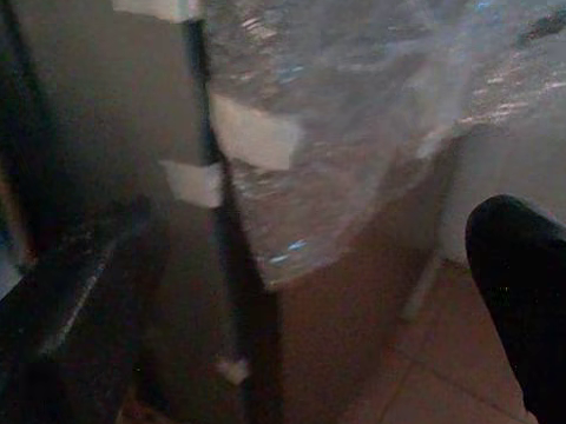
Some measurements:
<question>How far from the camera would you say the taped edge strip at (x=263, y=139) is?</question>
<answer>Depth: 27 centimeters.</answer>
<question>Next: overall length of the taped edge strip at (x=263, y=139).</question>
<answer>Approximately 5 centimeters.</answer>
